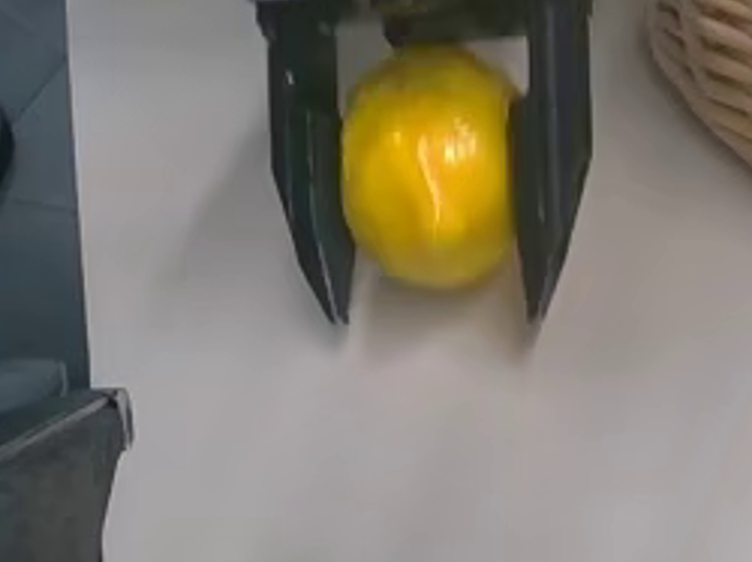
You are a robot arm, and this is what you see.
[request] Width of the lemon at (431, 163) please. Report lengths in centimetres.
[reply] 4.0 centimeters.
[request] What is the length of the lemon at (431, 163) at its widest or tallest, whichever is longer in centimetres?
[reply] 5.9 centimeters.
